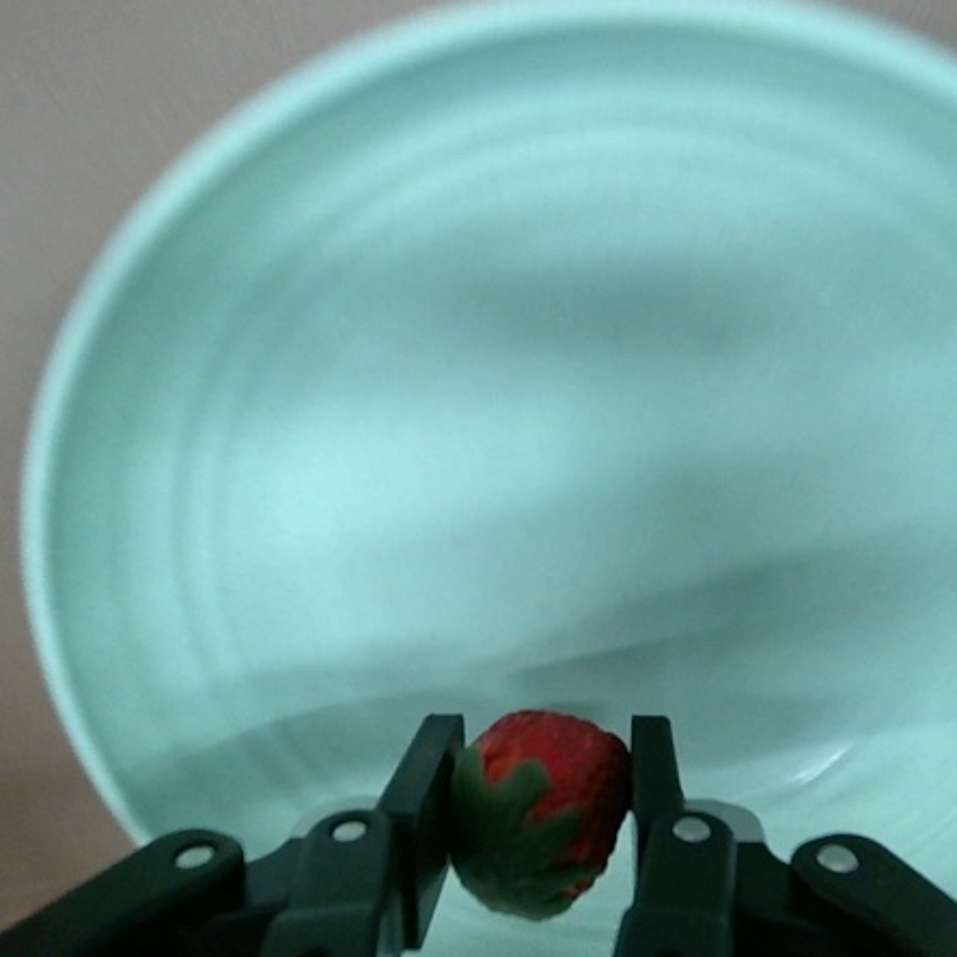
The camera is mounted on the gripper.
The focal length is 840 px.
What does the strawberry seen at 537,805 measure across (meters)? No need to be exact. 0.03 meters
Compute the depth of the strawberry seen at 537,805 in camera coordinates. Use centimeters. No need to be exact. 13 centimeters
